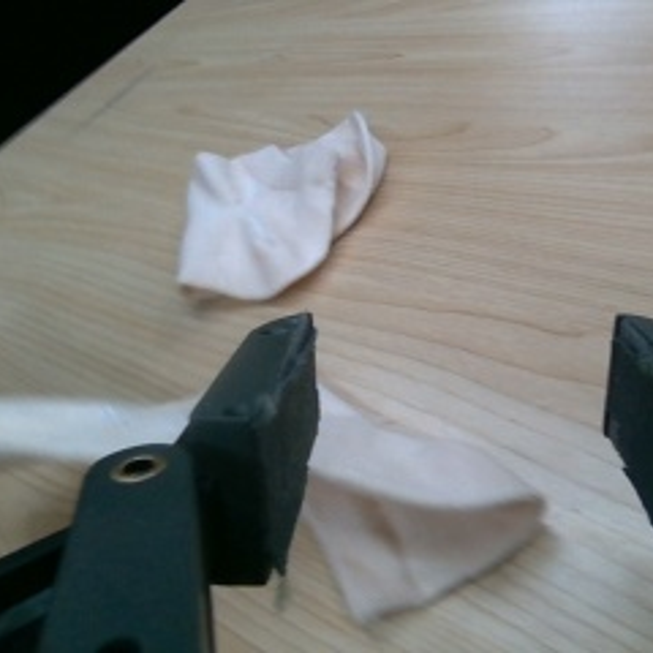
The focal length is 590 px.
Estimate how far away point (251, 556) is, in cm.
7.4
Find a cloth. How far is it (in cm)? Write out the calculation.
Position in the image: (278, 199)
Opposite edges: (184, 238), (374, 188)
Size in pixels = √((374 - 184)² + (238 - 188)²) = 196 px
Physical size ≈ 8.4 cm
Depth = focal length · physical size / size in pixels = 590 · 8.4 / 196 = 25.3 cm
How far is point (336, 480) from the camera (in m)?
0.173
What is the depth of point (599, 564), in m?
0.138
